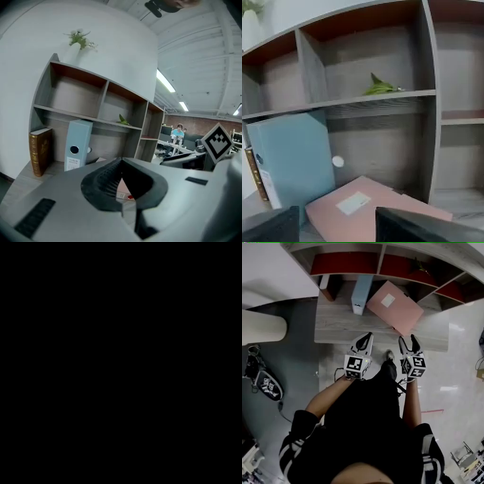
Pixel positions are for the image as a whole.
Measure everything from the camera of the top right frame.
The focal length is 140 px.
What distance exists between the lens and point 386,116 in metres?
0.46

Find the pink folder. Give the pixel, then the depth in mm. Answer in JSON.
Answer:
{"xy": [360, 221], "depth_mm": 296}

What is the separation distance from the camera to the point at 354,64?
44.9 cm

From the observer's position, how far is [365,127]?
0.48 meters

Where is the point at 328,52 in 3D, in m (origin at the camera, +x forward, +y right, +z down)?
(0.455, -0.110, -0.234)

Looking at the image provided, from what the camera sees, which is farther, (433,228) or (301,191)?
(301,191)

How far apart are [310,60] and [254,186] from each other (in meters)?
0.83

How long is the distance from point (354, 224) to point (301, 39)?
0.48 meters

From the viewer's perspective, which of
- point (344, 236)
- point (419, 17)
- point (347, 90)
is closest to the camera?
point (344, 236)

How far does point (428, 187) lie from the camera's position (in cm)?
35.5

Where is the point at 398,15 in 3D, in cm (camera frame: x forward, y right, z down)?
(34.4, 10.1, -27.6)

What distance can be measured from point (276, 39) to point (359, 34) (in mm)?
248

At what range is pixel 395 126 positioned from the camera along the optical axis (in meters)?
0.46

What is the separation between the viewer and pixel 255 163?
40.8cm

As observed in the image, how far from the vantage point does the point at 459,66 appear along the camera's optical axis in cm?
39.5

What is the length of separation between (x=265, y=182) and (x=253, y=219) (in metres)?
0.30

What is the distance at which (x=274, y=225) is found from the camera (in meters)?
0.06

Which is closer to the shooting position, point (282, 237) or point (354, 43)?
point (282, 237)
